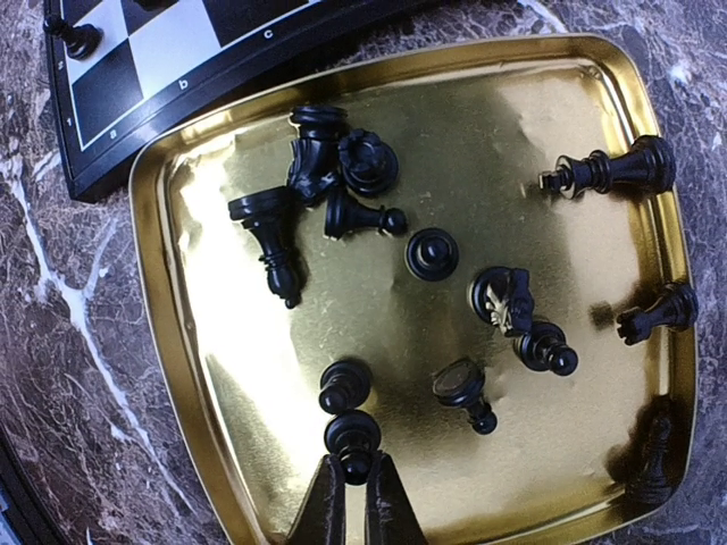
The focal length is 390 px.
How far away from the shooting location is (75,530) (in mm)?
149

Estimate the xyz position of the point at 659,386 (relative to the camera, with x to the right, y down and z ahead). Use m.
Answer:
(0.113, 0.042, 0.109)

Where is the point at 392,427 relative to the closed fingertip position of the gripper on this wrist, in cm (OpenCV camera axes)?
(1.3, -0.1, 2.7)

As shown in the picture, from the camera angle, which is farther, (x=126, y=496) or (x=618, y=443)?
(x=126, y=496)

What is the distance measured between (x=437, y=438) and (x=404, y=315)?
44mm

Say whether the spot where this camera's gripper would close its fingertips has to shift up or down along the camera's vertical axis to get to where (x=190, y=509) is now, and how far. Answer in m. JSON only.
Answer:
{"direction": "down", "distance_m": 0.049}

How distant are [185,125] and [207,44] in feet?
0.093

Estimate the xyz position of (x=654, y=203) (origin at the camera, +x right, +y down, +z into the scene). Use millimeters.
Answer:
(102, -24, 103)

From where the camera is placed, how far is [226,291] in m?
0.125

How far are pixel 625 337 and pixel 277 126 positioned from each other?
0.430ft

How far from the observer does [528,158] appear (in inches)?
4.38

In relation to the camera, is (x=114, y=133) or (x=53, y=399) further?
(x=53, y=399)

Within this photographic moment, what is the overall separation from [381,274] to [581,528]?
12.3 centimetres

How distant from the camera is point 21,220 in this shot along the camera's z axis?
13.9 centimetres

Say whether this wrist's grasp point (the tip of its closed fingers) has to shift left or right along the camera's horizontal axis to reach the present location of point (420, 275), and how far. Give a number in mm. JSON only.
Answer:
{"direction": "right", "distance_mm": 19}

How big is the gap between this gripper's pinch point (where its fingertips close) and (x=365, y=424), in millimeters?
14

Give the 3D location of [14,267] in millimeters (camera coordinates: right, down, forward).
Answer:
(-167, -3, 141)

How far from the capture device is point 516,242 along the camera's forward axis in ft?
0.372

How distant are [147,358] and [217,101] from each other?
3.81 inches

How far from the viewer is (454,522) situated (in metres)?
0.120

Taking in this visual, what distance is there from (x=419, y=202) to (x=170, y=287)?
0.289 feet

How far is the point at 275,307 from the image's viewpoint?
0.123 m

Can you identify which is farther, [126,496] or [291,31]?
[126,496]

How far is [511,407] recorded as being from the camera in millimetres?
116

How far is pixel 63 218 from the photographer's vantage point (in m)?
0.135
